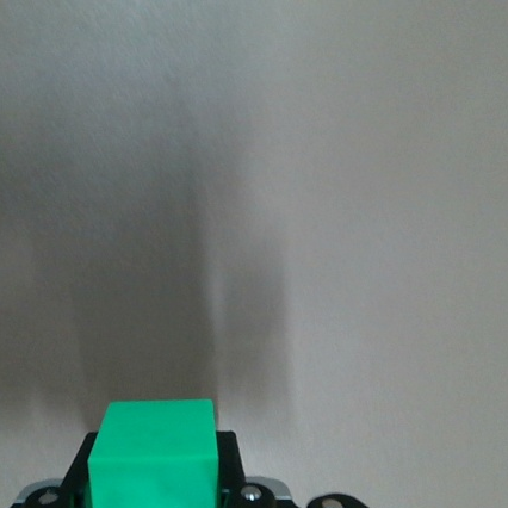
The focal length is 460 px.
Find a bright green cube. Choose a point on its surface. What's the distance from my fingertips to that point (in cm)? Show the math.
Where the fingertips would meet: at (161, 456), depth ≈ 16.4 cm
Bright green cube: at (158, 491), depth ≈ 11.6 cm
Ahead = object depth − fingertip depth = 11.6 − 16.4 = -4.8 cm
Right of the fingertips ≈ 0.2 cm
Down from the fingertips ≈ -0.8 cm
Distance = √(ahead² + right² + down²) = √((-4.8)² + 0.2² + (-0.8)²) = 4.9 cm
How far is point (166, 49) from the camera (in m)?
0.169
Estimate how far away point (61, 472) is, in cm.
17.1
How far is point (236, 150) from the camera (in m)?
0.173
